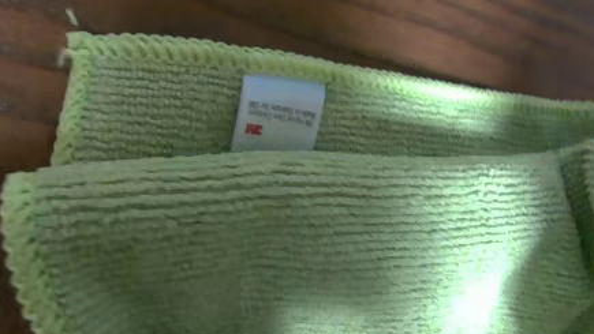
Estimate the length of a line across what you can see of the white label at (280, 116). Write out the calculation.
Physical size ~ 1.9 cm
Endpoints: (238, 110), (318, 123)
Size in pixels = sqrt((318 - 238)**2 + (123 - 110)**2) = 81 px
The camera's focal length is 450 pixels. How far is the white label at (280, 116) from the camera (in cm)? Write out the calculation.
Depth = focal length * physical size / size in pixels = 450 * 1.9 / 81 = 10.6 cm
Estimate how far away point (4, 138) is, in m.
0.09
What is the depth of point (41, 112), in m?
0.09
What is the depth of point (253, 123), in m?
0.10
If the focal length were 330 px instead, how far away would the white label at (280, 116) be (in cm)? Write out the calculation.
Depth = focal length * physical size / size in pixels = 330 * 1.9 / 81 = 7.7 cm
